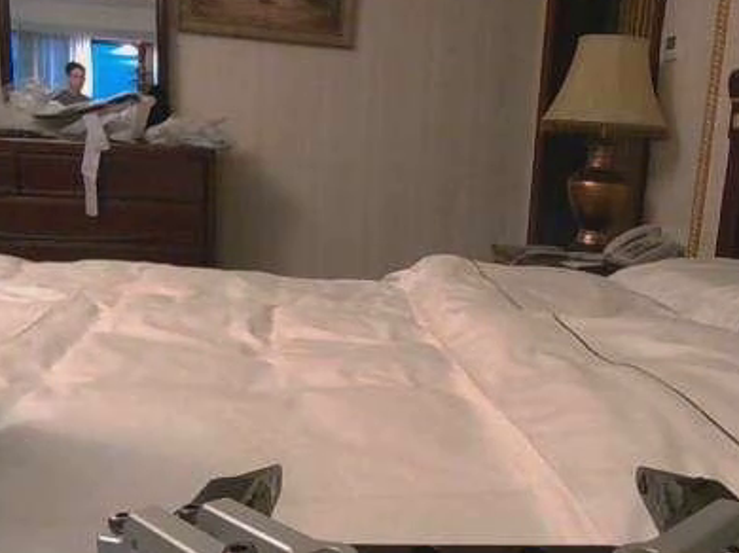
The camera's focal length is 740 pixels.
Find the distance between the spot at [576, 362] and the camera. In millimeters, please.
923
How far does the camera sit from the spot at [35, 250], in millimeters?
3160
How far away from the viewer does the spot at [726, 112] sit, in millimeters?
2230
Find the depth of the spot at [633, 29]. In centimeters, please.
281.1
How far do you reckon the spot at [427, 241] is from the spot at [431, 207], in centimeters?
18.0
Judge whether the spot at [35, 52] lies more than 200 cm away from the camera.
Yes.
